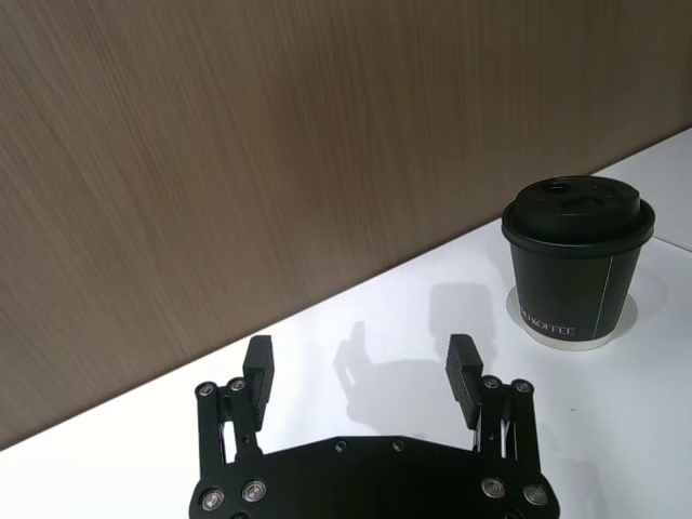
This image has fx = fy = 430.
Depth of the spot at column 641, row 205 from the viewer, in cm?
approx. 24.8 cm

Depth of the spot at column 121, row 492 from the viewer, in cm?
approx. 25.5 cm

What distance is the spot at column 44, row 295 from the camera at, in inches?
approx. 12.2 in

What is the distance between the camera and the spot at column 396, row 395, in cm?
approx. 28.1 cm

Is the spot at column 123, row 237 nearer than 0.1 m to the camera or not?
no

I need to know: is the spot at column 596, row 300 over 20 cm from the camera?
yes

